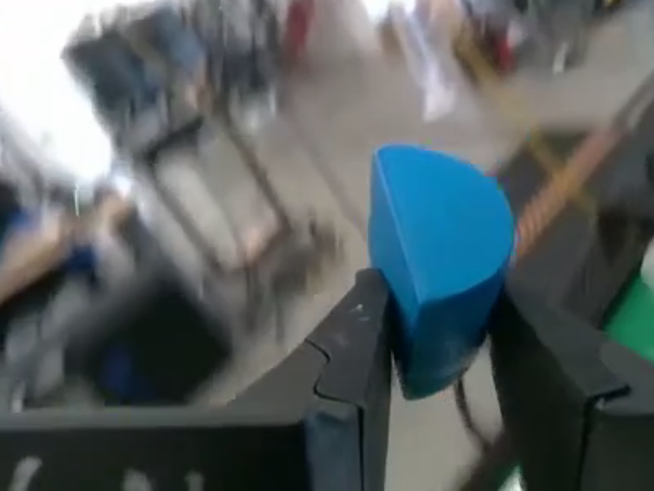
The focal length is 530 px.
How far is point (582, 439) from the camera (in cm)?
6.0
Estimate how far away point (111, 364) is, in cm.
207.1
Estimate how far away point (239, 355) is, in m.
2.336
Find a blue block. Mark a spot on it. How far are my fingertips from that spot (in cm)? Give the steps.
Where the fingertips would meet: at (445, 294), depth ≈ 11.0 cm
Blue block: at (432, 262), depth ≈ 8.2 cm
Forward = object depth - fingertip depth = 8.2 - 11.0 = -2.8 cm
Right of the fingertips ≈ -0.5 cm
Down from the fingertips ≈ -1.0 cm
Distance = sqrt(forward^2 + right^2 + down^2) = sqrt((-2.8)^2 + (-0.5)^2 + (-1.0)^2) = 3.0 cm
